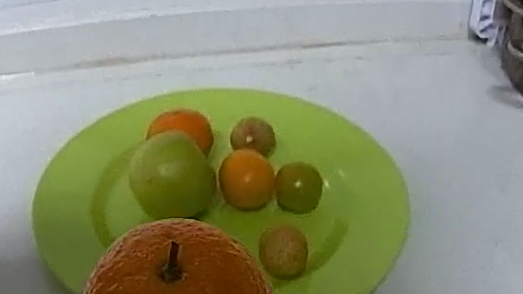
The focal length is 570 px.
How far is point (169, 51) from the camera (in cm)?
50.7
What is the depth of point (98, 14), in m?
0.49
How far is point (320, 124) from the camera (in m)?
0.38
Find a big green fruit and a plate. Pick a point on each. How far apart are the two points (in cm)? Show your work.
Big green fruit: pixel (172, 180), depth ~ 30.9 cm
Plate: pixel (85, 202), depth ~ 34.0 cm
Difference across the image ~ 5.5 cm
Depth difference = 34.0 - 30.9 = 3.1 cm
Straight-line distance = sqrt(difference across the image**2 + depth difference**2) = sqrt(5.5**2 + 3.1**2) = 6.3 cm
